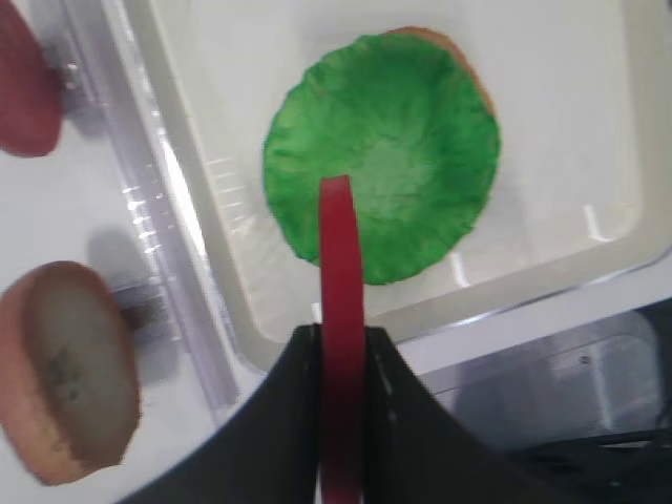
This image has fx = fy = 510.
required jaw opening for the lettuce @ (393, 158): 11.9 centimetres
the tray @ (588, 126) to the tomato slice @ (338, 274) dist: 23.4 centimetres
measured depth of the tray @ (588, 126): 28.1 centimetres
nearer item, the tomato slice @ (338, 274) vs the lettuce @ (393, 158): The tomato slice
